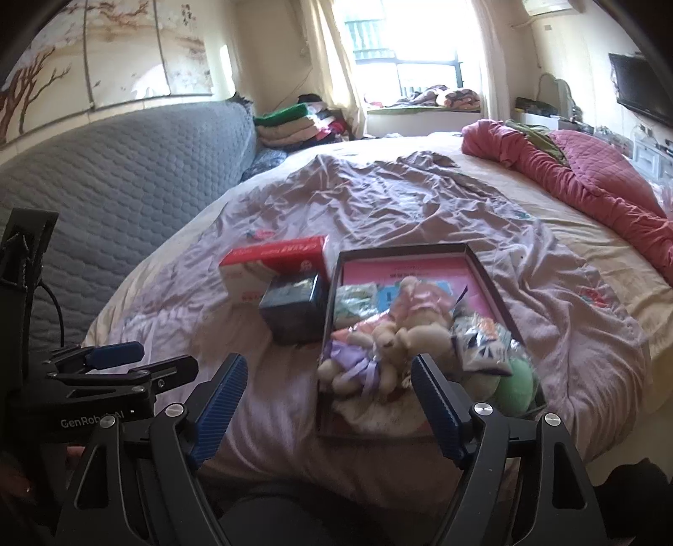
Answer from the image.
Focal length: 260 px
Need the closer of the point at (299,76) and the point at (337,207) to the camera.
The point at (337,207)

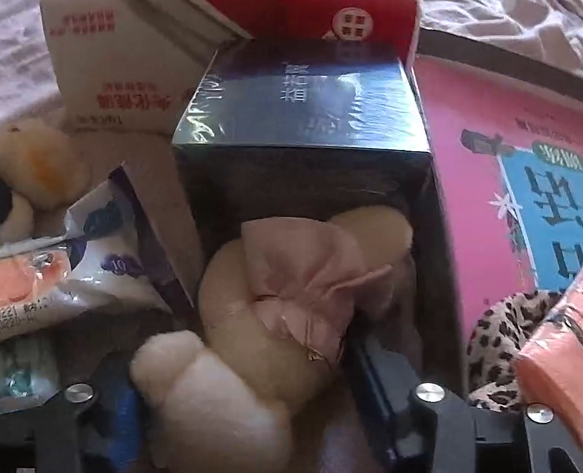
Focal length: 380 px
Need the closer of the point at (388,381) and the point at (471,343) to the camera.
The point at (388,381)

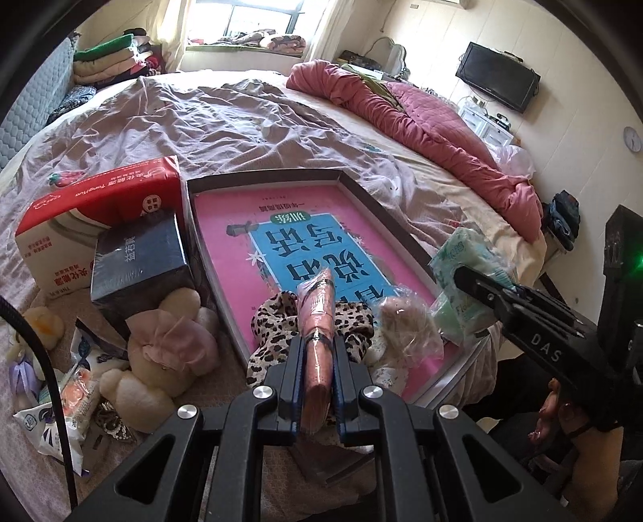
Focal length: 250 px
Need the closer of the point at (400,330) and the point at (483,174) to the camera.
The point at (400,330)

